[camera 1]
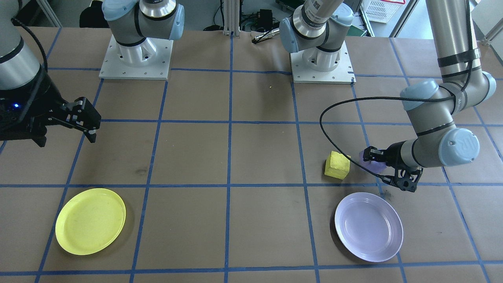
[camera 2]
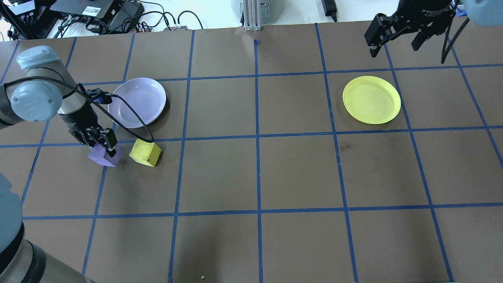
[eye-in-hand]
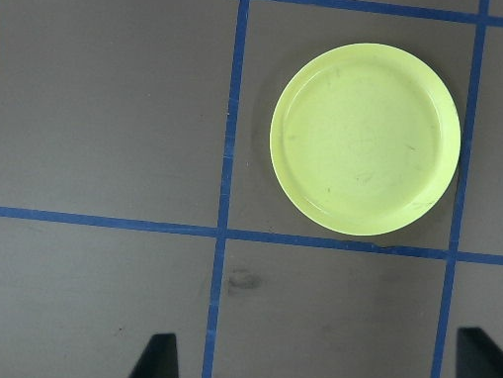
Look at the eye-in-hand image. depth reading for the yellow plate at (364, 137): 44.8 centimeters
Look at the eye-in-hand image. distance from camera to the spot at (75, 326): 48.5 centimeters
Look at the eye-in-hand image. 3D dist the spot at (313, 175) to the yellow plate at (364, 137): 6.3 centimeters
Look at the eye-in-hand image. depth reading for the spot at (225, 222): 46.6 centimeters
